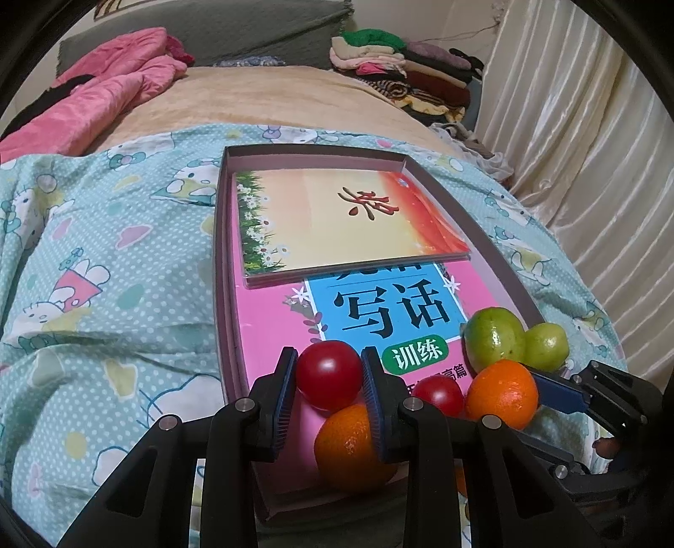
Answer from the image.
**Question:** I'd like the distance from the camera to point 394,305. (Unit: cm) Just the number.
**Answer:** 17.7

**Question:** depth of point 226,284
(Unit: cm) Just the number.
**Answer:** 14.4

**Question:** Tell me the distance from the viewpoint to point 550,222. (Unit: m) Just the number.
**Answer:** 1.009

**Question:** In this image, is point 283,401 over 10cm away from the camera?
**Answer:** Nope.

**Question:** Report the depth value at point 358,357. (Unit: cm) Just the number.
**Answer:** 11.4

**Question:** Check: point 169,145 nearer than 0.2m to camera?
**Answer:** Nope.

